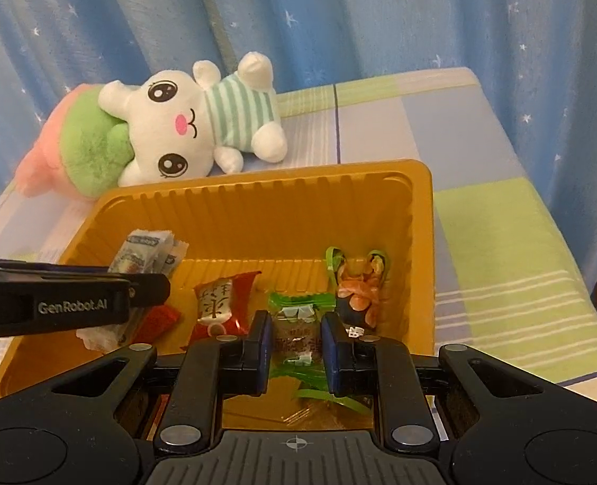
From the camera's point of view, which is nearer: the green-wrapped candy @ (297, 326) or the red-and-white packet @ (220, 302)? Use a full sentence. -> Of the green-wrapped candy @ (297, 326) and the red-and-white packet @ (220, 302), the one in front from the camera's view is the green-wrapped candy.
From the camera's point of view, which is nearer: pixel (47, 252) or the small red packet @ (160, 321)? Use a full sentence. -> Of pixel (47, 252) and the small red packet @ (160, 321), the one in front from the camera's view is the small red packet @ (160, 321).
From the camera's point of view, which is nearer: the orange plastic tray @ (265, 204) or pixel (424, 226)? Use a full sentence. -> Of the orange plastic tray @ (265, 204) and pixel (424, 226), the one in front from the camera's view is pixel (424, 226).
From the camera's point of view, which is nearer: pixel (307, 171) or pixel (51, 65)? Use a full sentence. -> Of pixel (307, 171) and pixel (51, 65), the one in front from the camera's view is pixel (307, 171).
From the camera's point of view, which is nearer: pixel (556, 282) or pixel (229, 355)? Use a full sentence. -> Of pixel (556, 282) and pixel (229, 355), the one in front from the camera's view is pixel (229, 355).
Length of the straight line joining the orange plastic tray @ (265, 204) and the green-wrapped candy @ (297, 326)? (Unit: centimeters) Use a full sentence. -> The estimated distance from the green-wrapped candy @ (297, 326) to the orange plastic tray @ (265, 204) is 15.5 cm.
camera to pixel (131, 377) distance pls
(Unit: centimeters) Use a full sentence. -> In this image, the depth of pixel (131, 377) is roughly 7.5 cm.
